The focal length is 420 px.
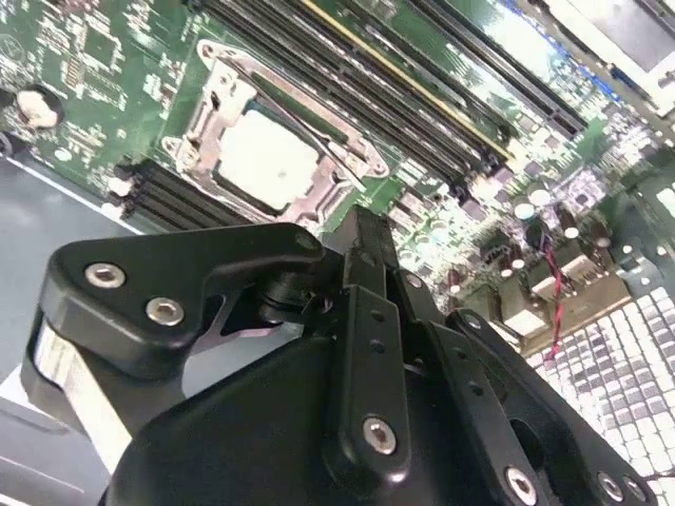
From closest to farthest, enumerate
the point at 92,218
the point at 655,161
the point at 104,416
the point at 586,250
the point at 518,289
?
the point at 104,416, the point at 655,161, the point at 586,250, the point at 518,289, the point at 92,218

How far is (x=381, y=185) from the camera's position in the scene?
8.35 inches

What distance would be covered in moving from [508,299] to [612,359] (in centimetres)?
5.8

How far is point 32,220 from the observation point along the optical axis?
223 millimetres

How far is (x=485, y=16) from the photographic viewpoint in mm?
158

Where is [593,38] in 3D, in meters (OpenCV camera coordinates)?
(0.061, -0.050, 0.097)

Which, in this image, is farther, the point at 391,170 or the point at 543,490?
the point at 391,170

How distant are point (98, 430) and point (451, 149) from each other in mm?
170

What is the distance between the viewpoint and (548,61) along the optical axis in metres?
0.16

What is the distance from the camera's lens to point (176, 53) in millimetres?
189

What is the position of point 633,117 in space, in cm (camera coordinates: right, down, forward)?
(12.3, -5.5, 17.1)

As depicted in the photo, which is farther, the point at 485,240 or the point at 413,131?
the point at 485,240

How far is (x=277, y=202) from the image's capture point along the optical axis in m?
0.22

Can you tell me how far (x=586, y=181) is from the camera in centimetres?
19.1

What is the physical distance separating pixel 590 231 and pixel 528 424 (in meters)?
0.15

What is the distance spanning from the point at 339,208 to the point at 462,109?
7.9cm

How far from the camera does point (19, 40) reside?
0.654 feet

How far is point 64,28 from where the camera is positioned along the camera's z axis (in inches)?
7.54

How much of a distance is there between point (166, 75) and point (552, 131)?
0.18 m

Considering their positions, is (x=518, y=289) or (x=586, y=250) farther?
(x=518, y=289)

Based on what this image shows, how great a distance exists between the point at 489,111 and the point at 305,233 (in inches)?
4.32

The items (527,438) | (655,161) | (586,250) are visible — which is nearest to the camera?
(527,438)

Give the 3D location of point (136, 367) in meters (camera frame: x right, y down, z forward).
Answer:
(-0.033, 0.019, 0.068)
